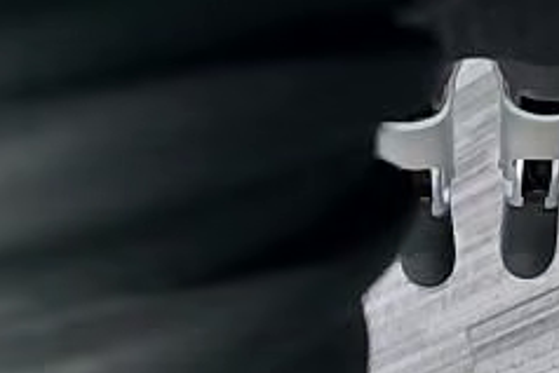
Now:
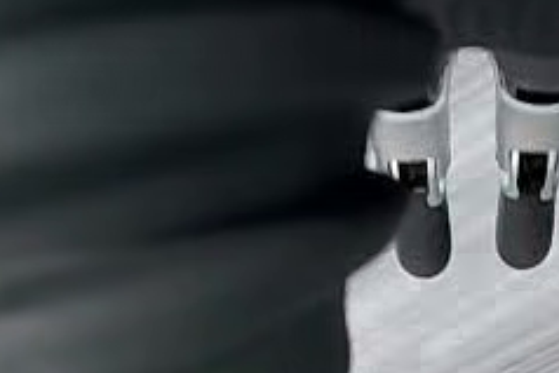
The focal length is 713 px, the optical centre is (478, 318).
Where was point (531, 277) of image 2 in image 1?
out of view
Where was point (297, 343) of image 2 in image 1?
on the gripper
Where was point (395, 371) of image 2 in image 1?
out of view
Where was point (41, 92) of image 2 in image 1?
on the gripper
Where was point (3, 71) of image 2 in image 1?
on the gripper
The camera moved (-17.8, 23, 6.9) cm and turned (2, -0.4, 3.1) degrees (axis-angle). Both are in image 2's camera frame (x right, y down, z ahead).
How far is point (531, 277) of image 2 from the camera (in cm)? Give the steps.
In image 1: out of view, so can't triangulate
Estimated depth ~ 69.3 cm
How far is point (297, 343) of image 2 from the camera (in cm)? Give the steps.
In image 1: it moves with the camera, so can't triangulate
Estimated depth ~ 6.0 cm
